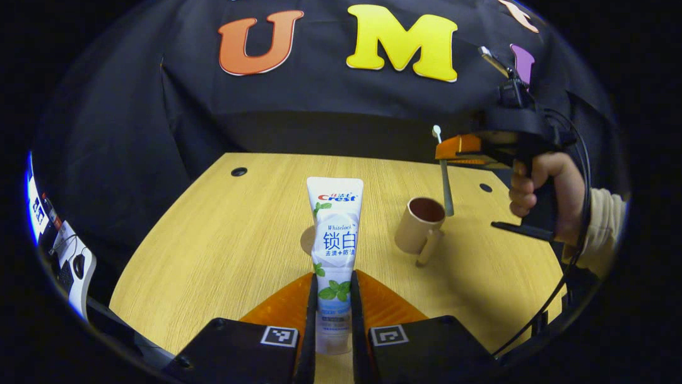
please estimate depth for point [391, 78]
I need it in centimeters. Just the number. 49.7
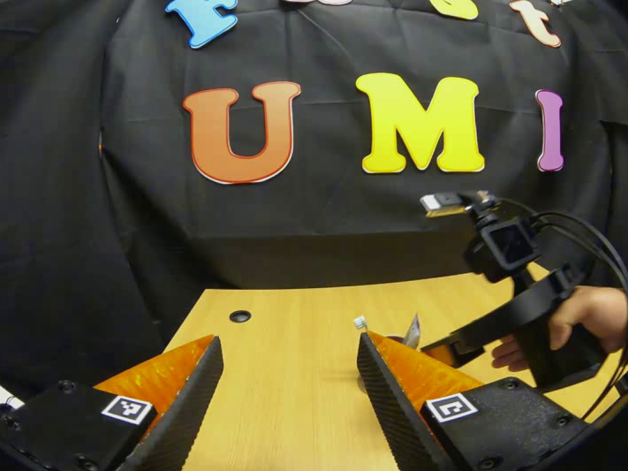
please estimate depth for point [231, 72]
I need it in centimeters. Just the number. 58.6
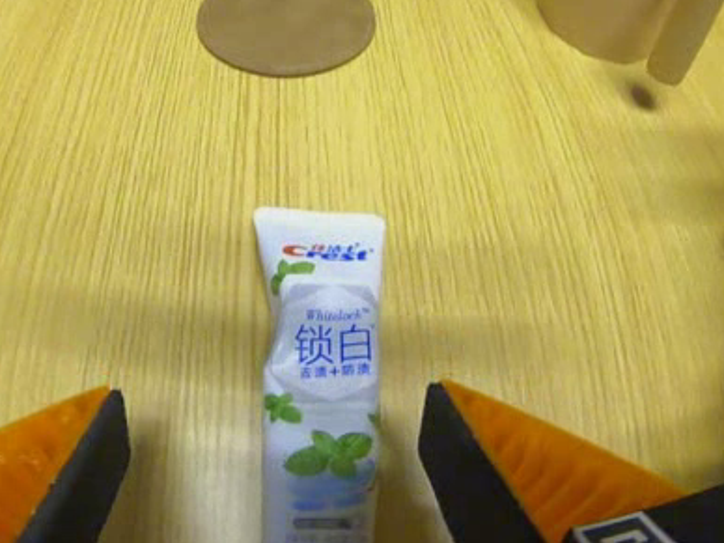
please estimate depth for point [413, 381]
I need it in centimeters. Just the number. 18.2
